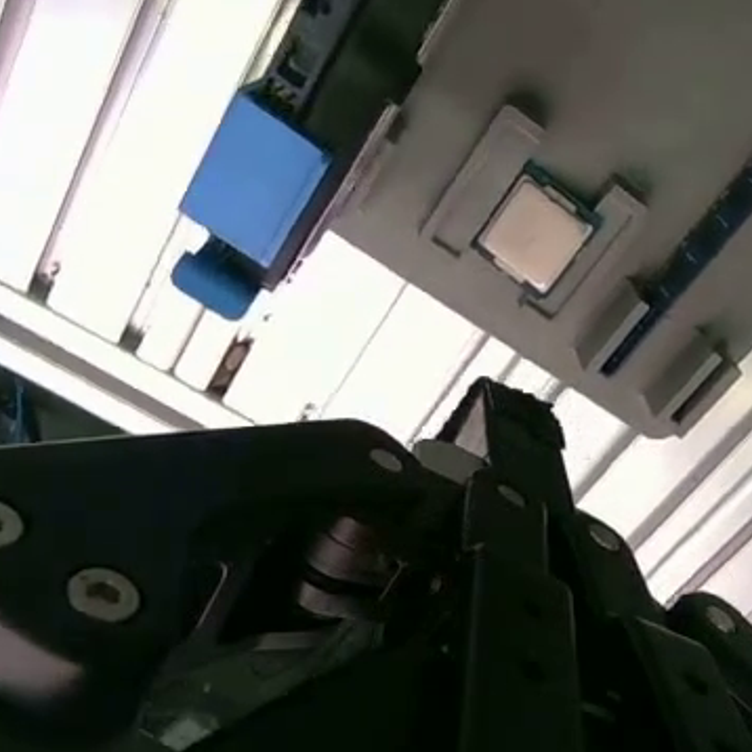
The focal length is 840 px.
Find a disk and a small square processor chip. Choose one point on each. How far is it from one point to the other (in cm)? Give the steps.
Disk: pixel (257, 179), depth ~ 15.9 cm
Small square processor chip: pixel (532, 232), depth ~ 30.5 cm
Difference in the image plane ~ 7.5 cm
Depth difference = 30.5 - 15.9 = 14.6 cm
Distance = sqrt(difference in the image plane**2 + depth difference**2) = sqrt(7.5**2 + 14.6**2) = 16.4 cm
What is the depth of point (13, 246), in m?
0.330
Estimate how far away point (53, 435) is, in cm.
131.5
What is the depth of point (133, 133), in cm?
30.6
